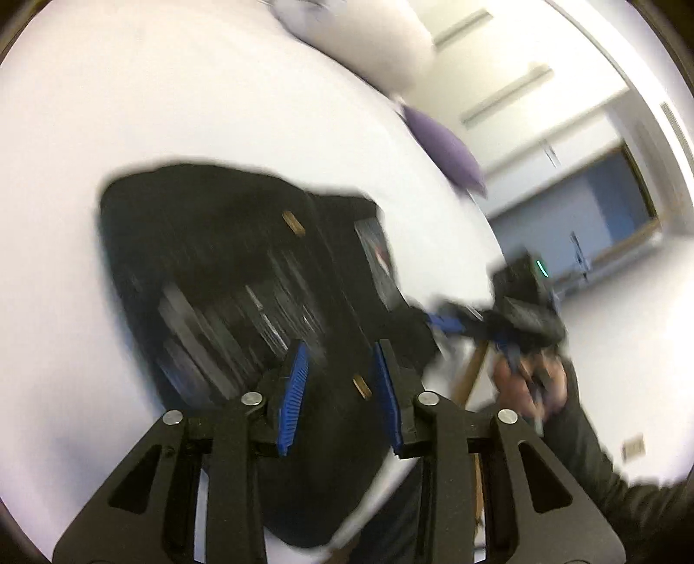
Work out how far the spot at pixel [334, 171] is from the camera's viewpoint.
About 41.8 cm
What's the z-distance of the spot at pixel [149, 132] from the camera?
About 20.8 cm
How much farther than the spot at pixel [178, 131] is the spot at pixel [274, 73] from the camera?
About 19.9 cm
